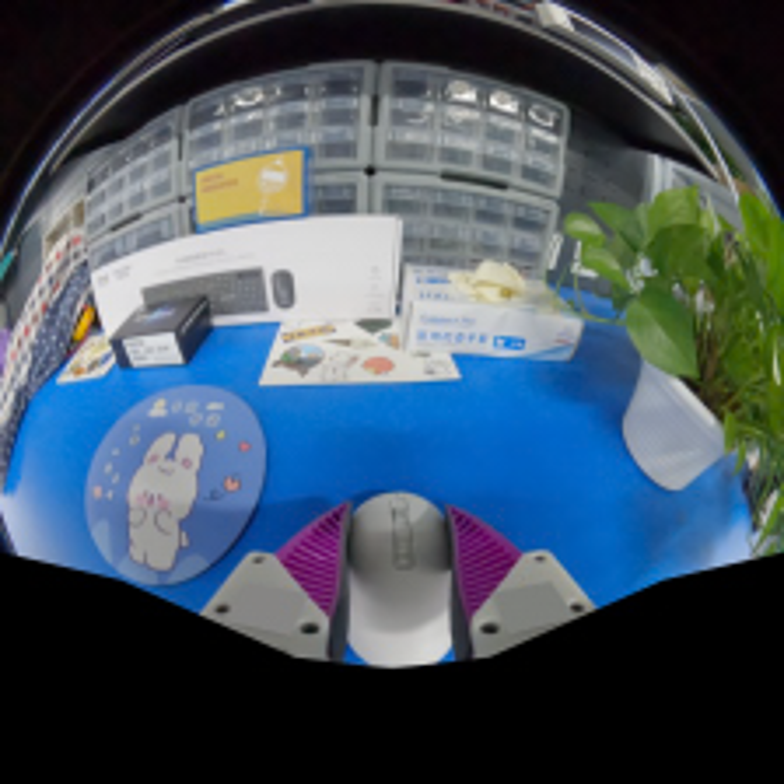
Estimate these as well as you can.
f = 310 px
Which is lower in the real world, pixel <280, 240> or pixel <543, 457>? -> pixel <543, 457>
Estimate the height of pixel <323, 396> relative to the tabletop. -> 0.0 centimeters
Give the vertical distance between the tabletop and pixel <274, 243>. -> 11.3 centimeters
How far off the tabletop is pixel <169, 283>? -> 8.0 centimeters
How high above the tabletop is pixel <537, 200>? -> 18.8 centimeters
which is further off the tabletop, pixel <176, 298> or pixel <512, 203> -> pixel <512, 203>
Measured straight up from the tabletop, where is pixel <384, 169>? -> 19.9 centimeters
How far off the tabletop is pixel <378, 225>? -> 13.0 centimeters
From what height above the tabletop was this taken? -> 19.6 centimeters
